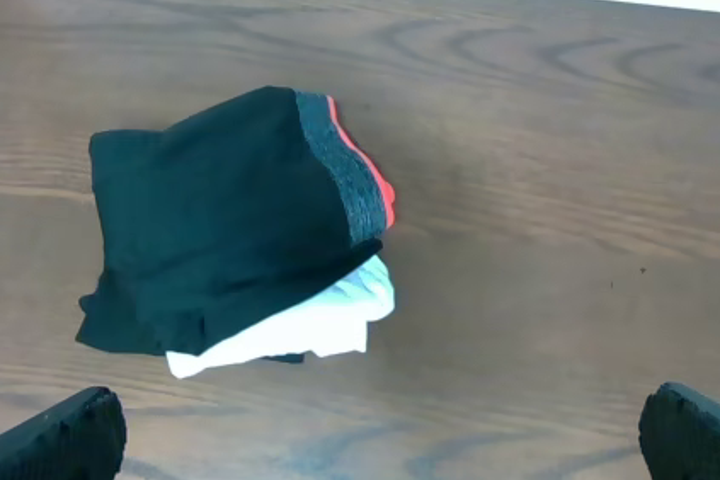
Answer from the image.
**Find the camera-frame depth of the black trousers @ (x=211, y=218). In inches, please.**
17 inches

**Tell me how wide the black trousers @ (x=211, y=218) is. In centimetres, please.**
23 centimetres

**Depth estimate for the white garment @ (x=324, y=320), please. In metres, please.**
0.48 metres

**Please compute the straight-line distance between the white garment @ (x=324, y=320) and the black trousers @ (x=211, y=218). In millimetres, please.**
128 millimetres

